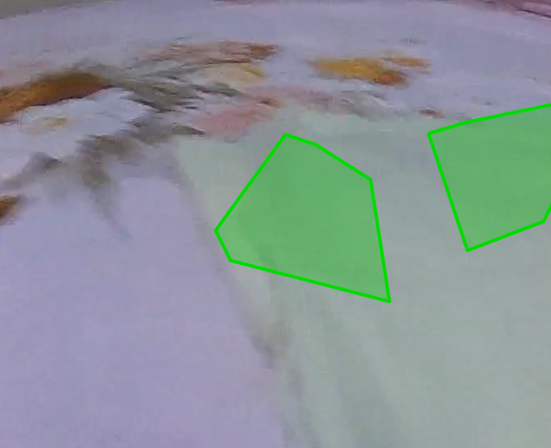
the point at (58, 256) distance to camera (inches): 9.1
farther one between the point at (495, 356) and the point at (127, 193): point at (127, 193)
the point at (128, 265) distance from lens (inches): 8.7
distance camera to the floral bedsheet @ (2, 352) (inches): 7.1
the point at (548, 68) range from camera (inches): 19.8
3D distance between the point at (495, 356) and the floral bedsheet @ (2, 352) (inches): 6.2
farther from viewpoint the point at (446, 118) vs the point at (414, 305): point at (446, 118)
